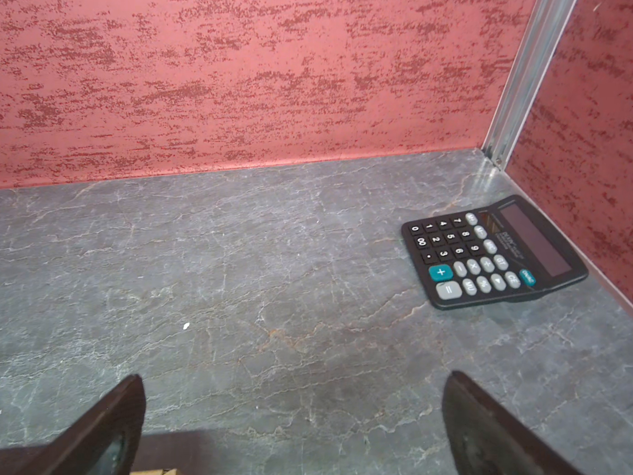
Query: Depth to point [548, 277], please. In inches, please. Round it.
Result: Around 13 in
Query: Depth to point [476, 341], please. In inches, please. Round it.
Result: Around 12 in
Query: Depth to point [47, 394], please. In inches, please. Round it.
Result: Around 11 in
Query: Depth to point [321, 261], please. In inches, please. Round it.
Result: Around 15 in
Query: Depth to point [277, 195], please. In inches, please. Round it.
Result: Around 18 in
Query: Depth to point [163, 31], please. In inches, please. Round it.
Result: Around 15 in
